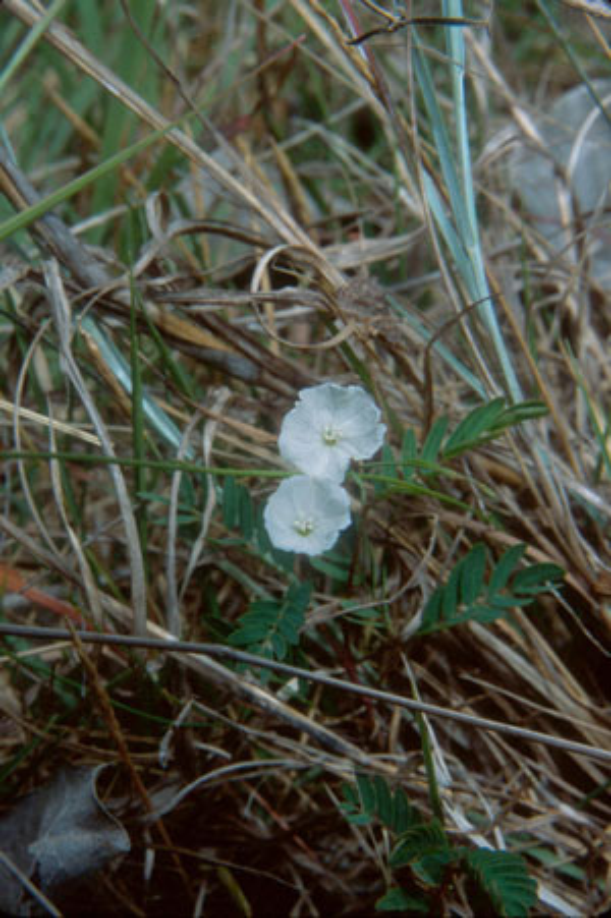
The actual length of the pair of white flowers is close to 1.0 inches.
The real-world width of the green leaf at (483, 593) is close to 0.4 inches.
The breadth of the white flower at (330, 430) is about 0.6 inches.
Going straight from the narrow green leaf at (473, 575) to the white flower at (330, 430) covers 1.2 inches.
